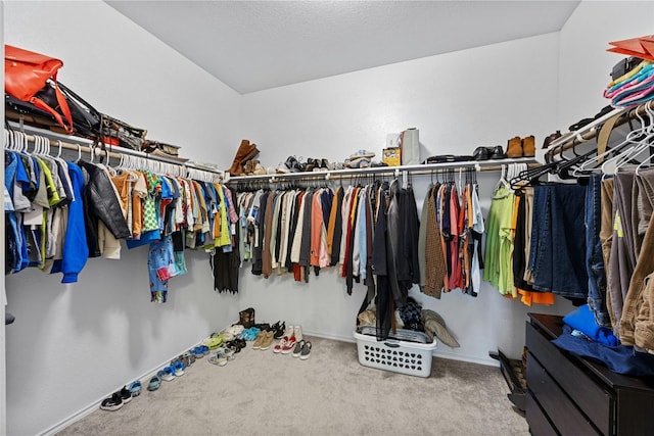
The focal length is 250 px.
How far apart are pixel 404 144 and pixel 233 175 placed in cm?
176

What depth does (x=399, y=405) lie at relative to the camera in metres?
1.73

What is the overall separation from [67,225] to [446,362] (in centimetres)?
284

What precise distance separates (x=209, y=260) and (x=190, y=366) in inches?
37.9

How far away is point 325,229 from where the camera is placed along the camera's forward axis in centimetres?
225

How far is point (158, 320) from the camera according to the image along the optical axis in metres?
2.16

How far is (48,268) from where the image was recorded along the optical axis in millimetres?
1288

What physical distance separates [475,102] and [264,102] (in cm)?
221

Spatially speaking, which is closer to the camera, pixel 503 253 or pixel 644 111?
pixel 644 111

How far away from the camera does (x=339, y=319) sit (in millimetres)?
2658

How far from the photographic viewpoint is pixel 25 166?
1.14m

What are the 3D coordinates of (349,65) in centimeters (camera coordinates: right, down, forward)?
(23, -151, 253)

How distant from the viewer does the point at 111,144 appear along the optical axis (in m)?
1.61

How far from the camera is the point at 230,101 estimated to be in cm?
295

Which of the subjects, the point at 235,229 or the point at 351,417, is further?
the point at 235,229

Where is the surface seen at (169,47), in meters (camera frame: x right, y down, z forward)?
(-1.41, -1.53, 2.28)

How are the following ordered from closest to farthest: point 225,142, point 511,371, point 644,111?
point 644,111 < point 511,371 < point 225,142

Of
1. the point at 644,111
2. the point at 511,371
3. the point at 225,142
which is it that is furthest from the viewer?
the point at 225,142

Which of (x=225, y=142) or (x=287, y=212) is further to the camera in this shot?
(x=225, y=142)

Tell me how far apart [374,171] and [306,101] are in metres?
1.28

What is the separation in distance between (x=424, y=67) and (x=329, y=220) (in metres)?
1.69

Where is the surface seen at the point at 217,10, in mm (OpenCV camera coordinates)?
(-802, -1515, 1859)

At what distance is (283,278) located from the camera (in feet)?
9.45
